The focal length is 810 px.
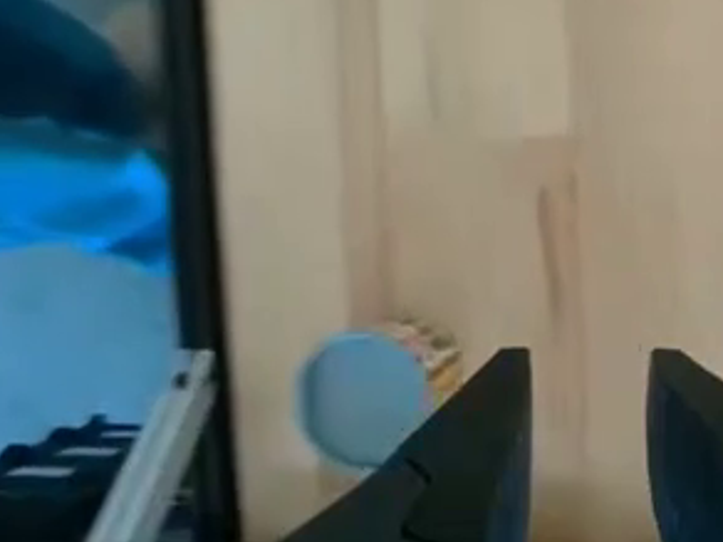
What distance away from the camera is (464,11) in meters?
0.384

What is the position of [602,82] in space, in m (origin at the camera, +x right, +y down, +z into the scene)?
(0.114, -0.089, 0.361)

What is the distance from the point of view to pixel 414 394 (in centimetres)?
35.3

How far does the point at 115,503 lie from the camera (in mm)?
405

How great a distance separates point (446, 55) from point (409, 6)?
0.103ft

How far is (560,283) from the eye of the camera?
0.378 m

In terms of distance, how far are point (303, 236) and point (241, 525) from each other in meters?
0.163

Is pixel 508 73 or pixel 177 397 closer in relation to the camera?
pixel 508 73

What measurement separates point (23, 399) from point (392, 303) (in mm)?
1294

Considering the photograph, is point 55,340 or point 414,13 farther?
point 55,340

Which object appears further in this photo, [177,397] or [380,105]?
[177,397]

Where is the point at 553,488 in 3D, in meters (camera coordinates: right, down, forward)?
(0.095, 0.108, 0.390)

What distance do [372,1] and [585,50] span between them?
0.363 feet

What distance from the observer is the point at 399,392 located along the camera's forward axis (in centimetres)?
35.5

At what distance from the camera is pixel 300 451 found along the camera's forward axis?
17.40 inches

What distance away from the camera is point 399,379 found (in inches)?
13.93

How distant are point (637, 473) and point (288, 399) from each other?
0.607ft

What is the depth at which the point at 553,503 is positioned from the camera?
0.391m

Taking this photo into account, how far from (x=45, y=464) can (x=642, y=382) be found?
0.417 metres

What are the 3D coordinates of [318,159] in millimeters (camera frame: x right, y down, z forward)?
(-20, -57, 421)

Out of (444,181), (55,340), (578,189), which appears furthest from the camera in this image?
(55,340)

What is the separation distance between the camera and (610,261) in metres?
0.368

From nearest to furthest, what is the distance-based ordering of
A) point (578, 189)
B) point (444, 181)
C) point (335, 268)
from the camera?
point (578, 189), point (444, 181), point (335, 268)
